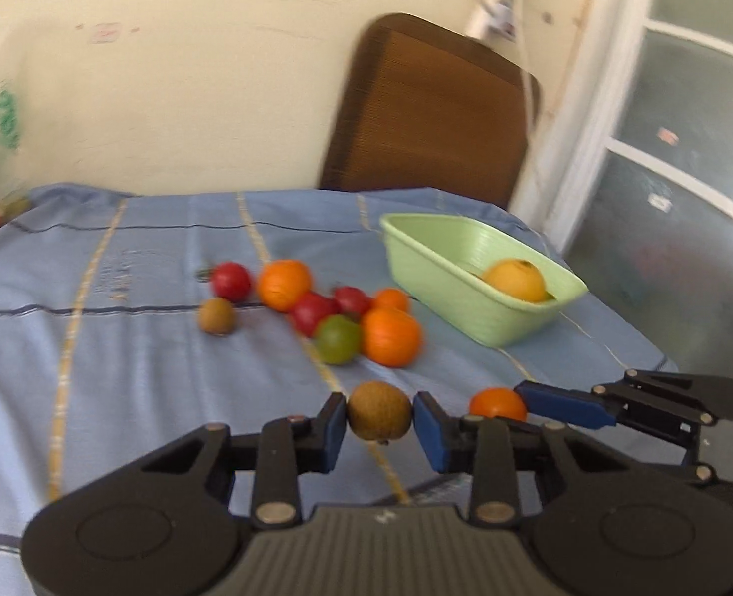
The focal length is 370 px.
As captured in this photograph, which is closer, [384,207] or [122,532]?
[122,532]

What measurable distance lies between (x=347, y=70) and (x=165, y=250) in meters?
0.316

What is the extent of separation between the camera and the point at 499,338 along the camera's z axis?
27.2 cm

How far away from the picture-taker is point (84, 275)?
0.229m

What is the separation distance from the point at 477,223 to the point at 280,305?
284mm

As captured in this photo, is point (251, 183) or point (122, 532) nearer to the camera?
point (122, 532)

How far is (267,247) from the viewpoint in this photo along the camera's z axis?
330mm

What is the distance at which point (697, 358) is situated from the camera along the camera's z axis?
420 mm

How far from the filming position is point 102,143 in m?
0.341

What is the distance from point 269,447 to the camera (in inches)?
3.29

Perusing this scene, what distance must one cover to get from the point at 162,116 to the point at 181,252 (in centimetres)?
20.9

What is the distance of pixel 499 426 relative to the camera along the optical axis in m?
0.093

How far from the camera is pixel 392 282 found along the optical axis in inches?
13.61

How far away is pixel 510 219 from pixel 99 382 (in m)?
0.661

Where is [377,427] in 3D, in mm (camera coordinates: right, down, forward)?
(4, 49, 134)

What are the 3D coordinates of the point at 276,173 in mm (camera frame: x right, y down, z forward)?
(-122, -168, 474)

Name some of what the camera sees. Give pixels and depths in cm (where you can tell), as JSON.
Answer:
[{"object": "brown kiwi", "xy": [378, 410], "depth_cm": 13.5}, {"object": "glass door", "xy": [684, 181]}]

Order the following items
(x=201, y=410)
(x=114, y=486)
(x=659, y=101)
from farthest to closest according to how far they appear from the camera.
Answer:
(x=659, y=101)
(x=201, y=410)
(x=114, y=486)
